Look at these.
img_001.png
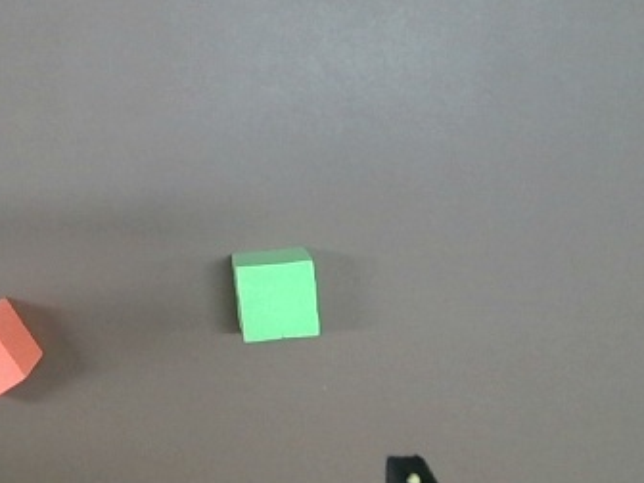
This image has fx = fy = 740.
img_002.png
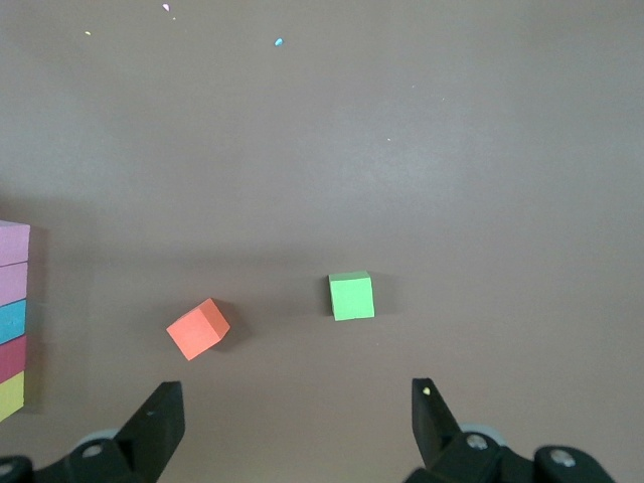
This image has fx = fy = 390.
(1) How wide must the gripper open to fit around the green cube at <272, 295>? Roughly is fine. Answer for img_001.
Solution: 65 millimeters
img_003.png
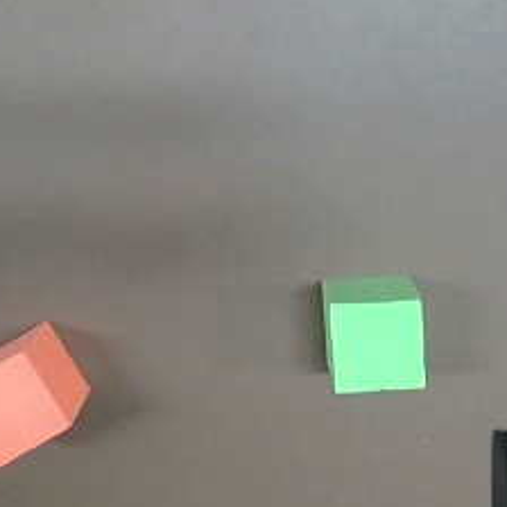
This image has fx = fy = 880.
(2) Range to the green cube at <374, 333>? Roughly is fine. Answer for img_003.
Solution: 553 millimeters
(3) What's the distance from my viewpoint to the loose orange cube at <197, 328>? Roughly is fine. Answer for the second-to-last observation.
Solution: 579 millimeters
